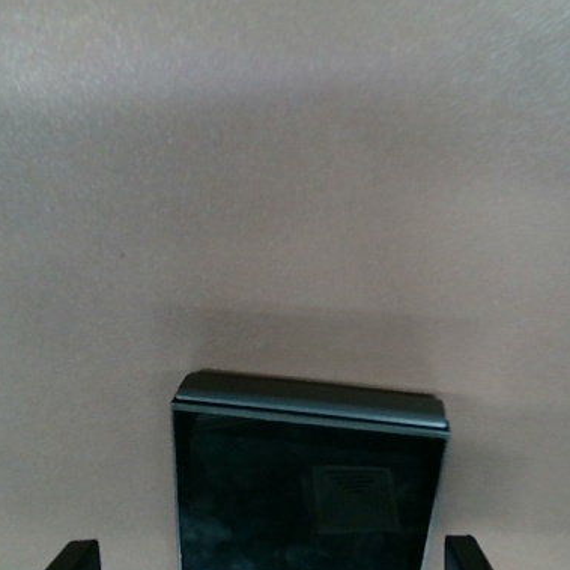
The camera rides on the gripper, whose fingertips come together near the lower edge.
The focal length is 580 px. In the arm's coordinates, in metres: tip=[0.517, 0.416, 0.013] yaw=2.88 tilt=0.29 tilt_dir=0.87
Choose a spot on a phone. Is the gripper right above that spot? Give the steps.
Phone: pixel (309, 509)
Spot straight below the gripper: (273, 548)
Error right in the picture ~ 0.010 m
Error up in the picture ~ 0.015 m
Picture right, in the arm's axes = (cos(yaw), sin(yaw)) = (cos(2.88), sin(2.88)) = (-0.966, 0.259)
Picture up, in the arm's axes = (-sin(yaw), cos(yaw)) = (-0.259, -0.966)
Move = error right * picture right + error up * picture up = 0.010 * (-0.966, 0.259) + 0.015 * (-0.259, -0.966) = (-0.014, -0.012) m
New position = tip + move = (0.517, 0.416) + (-0.014, -0.012) = (0.503, 0.404) m
Distance to move = sqrt((-0.014)**2 + (-0.012)**2) = 0.018 m
Lined up (within 0.02 m)? 0.018 < 0.02, so yes
